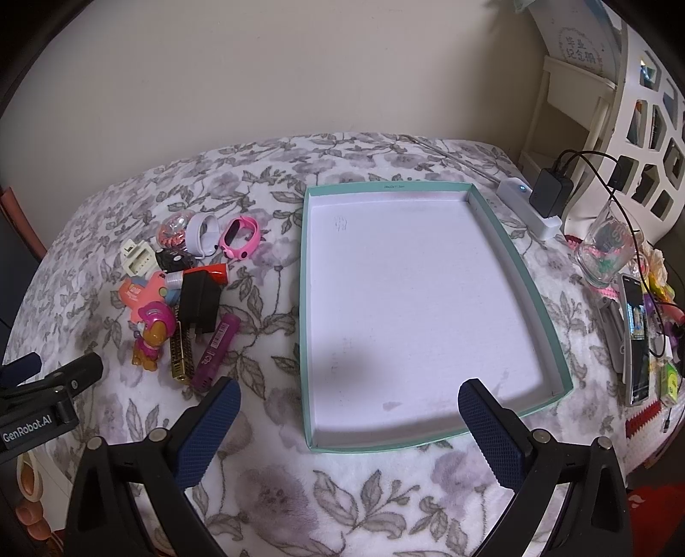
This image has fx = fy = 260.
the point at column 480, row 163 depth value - 41 centimetres
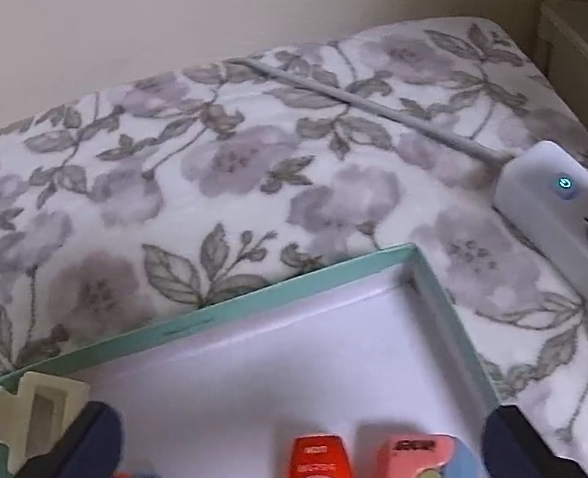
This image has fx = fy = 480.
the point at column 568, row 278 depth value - 23 centimetres
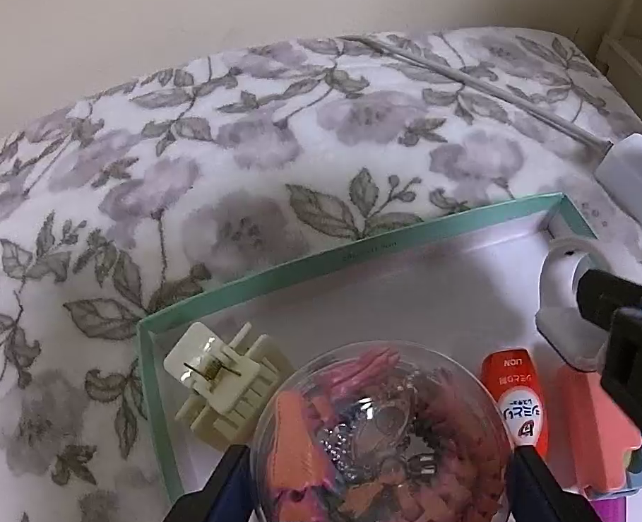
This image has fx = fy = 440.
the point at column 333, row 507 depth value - 10 centimetres
